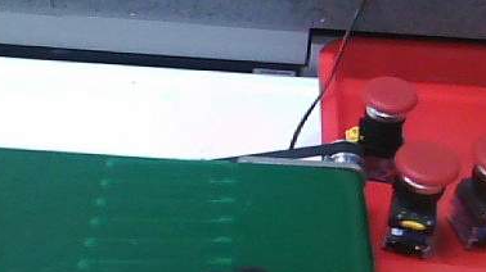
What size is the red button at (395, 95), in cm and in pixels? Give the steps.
Real size ≈ 3.5 cm
Edge pixels: (364, 95), (417, 95)
Apparent size = 417 - 364 = 53 px
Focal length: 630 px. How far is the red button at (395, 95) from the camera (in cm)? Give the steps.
Depth = focal length × real size / apparent size = 630 × 3.5 / 53 = 41.6 cm
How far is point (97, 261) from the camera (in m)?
0.336
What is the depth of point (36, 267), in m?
0.333
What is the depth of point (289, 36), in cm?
55.4
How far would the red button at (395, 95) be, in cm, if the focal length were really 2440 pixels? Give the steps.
Depth = focal length × real size / apparent size = 2440 × 3.5 / 53 = 161.1 cm
